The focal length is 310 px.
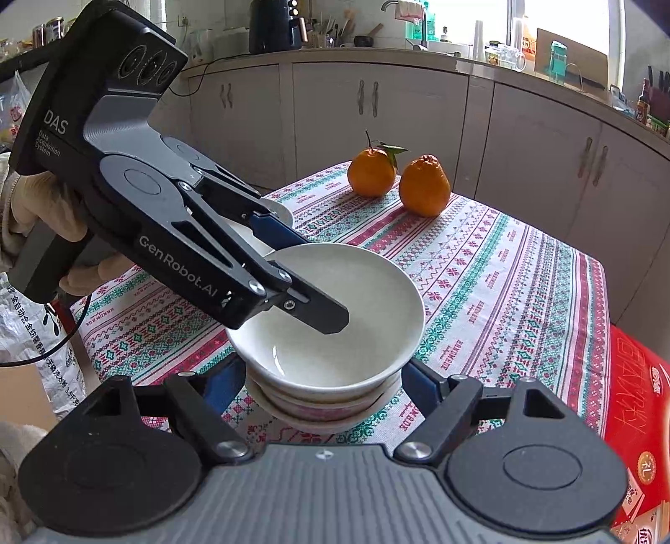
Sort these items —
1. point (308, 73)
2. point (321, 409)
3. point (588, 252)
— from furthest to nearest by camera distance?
point (308, 73), point (588, 252), point (321, 409)

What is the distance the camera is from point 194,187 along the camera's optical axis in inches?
5.53

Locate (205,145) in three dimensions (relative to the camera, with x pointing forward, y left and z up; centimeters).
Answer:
(173.1, 75.0, 90.1)

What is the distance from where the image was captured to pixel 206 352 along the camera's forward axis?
0.27 meters

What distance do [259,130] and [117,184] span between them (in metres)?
1.56

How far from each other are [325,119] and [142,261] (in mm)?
1302

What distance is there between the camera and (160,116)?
1460 mm

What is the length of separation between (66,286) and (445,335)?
31.2 cm

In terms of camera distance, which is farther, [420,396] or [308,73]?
[308,73]

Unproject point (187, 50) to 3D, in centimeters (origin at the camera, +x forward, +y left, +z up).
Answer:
(134.5, 82.9, 143.4)

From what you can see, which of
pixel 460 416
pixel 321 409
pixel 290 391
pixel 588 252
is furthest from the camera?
pixel 588 252

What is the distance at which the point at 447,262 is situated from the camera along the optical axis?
0.37 metres

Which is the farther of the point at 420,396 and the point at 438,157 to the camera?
the point at 438,157

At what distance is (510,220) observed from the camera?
471 millimetres

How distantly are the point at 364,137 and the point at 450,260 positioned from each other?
94.2 centimetres

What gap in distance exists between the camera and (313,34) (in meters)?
1.18

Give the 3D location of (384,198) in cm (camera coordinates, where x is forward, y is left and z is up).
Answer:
(50.5, -10.1, 15.0)

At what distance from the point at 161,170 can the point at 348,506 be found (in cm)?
14.4

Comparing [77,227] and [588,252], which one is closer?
[77,227]

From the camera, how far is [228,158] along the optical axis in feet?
5.53

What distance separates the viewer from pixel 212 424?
66 mm

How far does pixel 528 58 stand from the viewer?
83.6 centimetres

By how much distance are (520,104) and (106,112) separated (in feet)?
3.51
